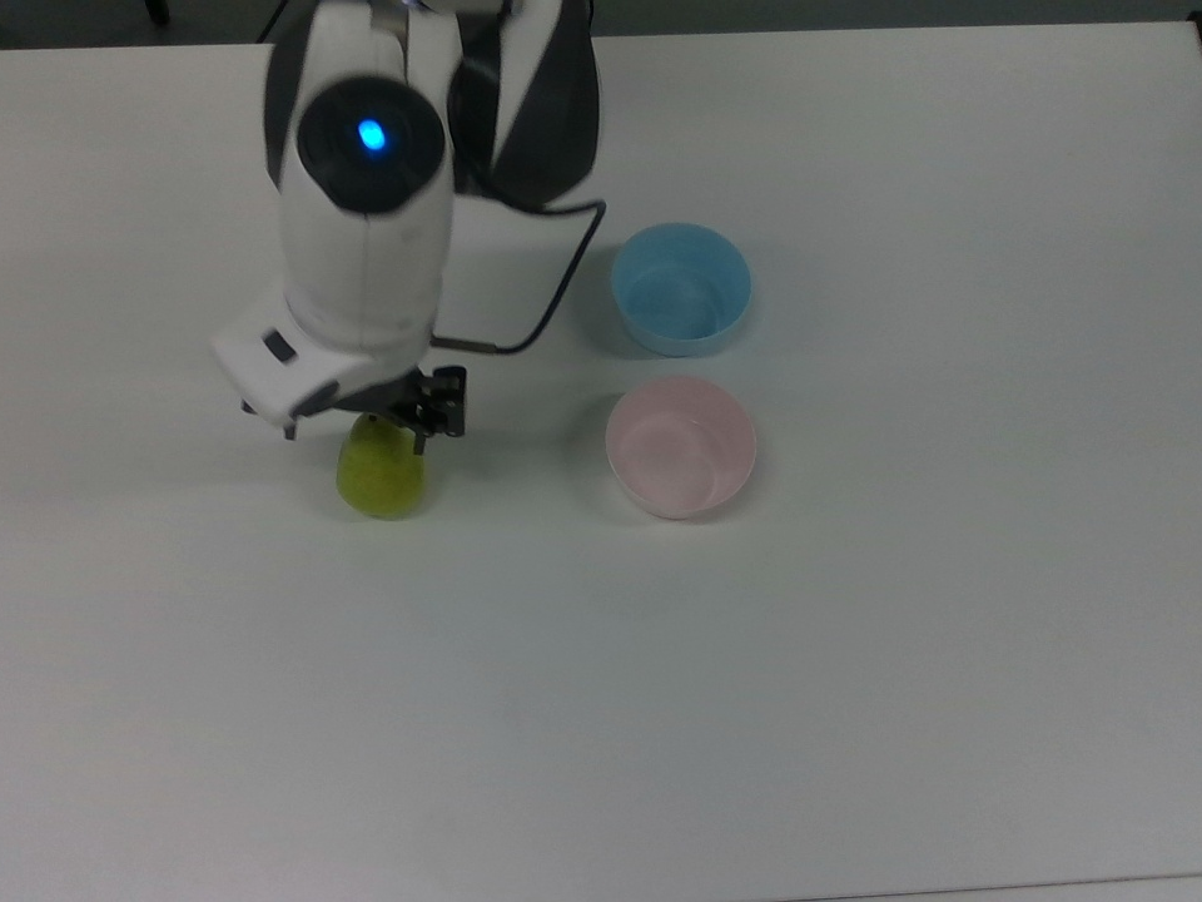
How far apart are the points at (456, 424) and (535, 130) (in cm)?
24.3
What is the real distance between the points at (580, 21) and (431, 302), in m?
0.17
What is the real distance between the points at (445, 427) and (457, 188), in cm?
20.2
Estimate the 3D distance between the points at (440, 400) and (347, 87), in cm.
27.2
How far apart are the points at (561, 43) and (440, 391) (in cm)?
24.6
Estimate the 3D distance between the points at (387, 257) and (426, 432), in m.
0.26
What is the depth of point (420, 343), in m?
0.65
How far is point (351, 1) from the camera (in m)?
0.59
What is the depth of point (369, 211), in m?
0.51
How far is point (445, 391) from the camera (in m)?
0.74
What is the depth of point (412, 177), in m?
0.52
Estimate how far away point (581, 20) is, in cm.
60.6
